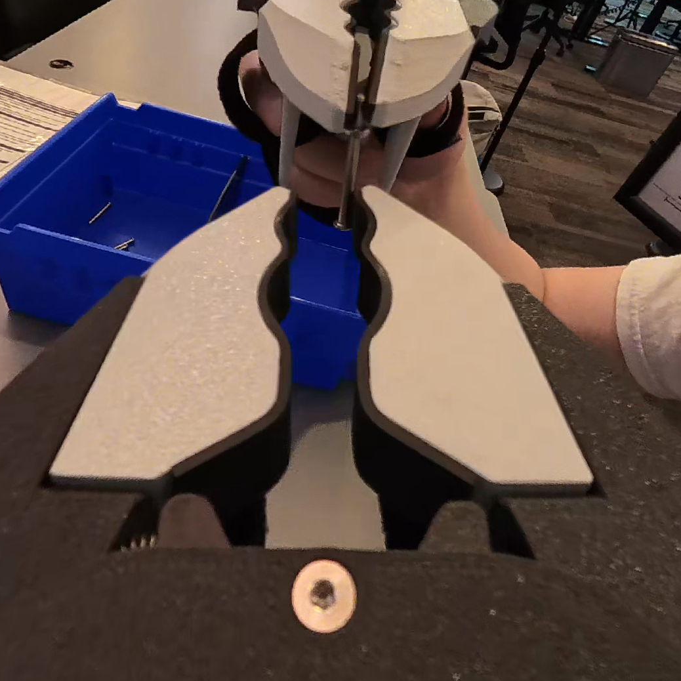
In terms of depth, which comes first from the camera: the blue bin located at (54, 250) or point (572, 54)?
The blue bin located at (54, 250), by the look of it.
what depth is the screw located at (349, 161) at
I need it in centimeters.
Around 12.8 centimeters.
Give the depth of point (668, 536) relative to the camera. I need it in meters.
Approximately 0.066 meters.
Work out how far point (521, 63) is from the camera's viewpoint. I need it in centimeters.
About 343.6 centimeters.
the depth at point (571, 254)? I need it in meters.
I'd estimate 2.026 meters.
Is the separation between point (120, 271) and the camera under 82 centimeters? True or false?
True
